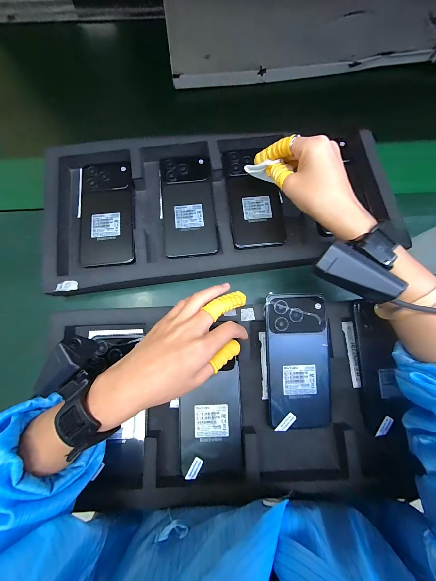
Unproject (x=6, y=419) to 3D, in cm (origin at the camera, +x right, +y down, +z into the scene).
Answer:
(-20.2, 12.3, 21.1)

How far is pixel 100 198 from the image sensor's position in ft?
1.048

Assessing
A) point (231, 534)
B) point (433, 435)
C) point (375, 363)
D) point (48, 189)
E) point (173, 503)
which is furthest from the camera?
point (48, 189)

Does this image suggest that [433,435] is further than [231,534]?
Yes

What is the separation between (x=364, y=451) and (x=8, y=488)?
0.355 metres

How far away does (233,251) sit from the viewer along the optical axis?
0.292 metres

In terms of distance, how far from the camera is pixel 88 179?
32.3 cm

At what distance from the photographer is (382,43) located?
0.404m

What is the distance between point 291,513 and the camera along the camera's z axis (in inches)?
7.49

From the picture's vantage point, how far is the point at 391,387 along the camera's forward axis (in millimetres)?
269

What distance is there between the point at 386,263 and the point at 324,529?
8.97 inches

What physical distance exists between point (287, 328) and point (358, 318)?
0.298 ft

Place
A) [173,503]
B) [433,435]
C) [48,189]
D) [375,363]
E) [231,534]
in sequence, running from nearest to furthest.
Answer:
[231,534] < [433,435] < [173,503] < [375,363] < [48,189]

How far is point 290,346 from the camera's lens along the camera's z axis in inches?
10.72

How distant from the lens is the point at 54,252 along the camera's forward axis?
29.0 centimetres

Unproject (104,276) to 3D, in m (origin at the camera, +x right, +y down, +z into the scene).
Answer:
(-0.146, -0.019, 0.282)

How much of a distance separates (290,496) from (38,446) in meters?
0.241

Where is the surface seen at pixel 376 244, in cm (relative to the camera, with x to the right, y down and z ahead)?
(13.6, -4.0, 19.0)

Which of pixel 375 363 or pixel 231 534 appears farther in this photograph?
pixel 375 363

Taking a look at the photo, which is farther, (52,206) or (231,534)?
(52,206)

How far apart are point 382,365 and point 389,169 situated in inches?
14.10

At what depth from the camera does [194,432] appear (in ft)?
0.876

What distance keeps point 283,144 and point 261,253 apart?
122 millimetres
